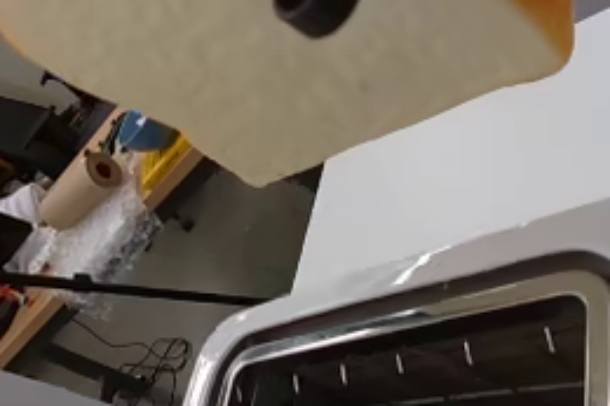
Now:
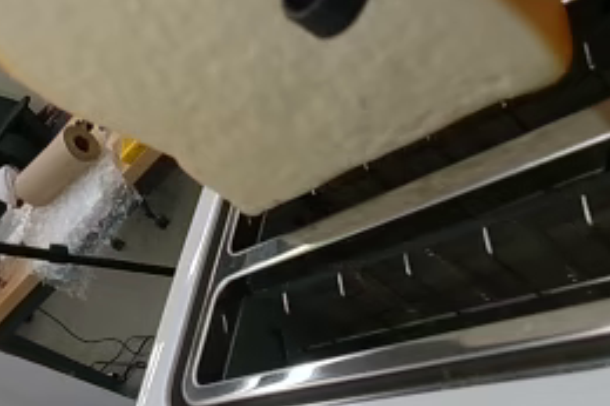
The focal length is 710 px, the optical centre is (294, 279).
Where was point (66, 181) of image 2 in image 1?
[89, 206]
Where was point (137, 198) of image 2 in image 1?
[157, 224]
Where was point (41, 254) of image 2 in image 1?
[64, 284]
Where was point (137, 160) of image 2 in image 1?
[158, 187]
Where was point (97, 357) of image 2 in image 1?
[125, 360]
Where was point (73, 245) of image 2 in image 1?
[97, 270]
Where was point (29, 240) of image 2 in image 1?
[54, 263]
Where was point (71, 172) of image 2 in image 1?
[94, 198]
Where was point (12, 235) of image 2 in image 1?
[39, 255]
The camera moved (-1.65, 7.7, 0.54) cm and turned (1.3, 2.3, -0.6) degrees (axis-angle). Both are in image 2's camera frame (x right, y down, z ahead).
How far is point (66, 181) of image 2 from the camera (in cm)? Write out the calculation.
Match in image 1: (89, 206)
Lens distortion: small
Without the rotation = (89, 206) rotated by (-1.3, -2.3, 0.6) degrees = (59, 219)
Shift in y = 219 - 181 = 38 px
Pixels from centre = 219 - 279 = -60 px
Depth = (focal length * move down - pixels from centre * move ahead) / shift = (710 * 7.7 - (-60) * 0.54) / 38 = (5467 - (-32.4)) / 38 = 5499.4 / 38 = 144.7 cm
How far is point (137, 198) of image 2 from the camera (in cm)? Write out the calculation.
Match in image 1: (157, 224)
Lens distortion: small
Without the rotation = (157, 224) rotated by (-1.3, -2.3, 0.6) degrees = (128, 238)
Shift in y = 238 - 198 = 40 px
Pixels from centre = 238 - 279 = -41 px
Depth = (focal length * move down - pixels from centre * move ahead) / shift = (710 * 7.7 - (-41) * 0.54) / 40 = (5467 - (-22.14)) / 40 = 5489.14 / 40 = 137.2 cm
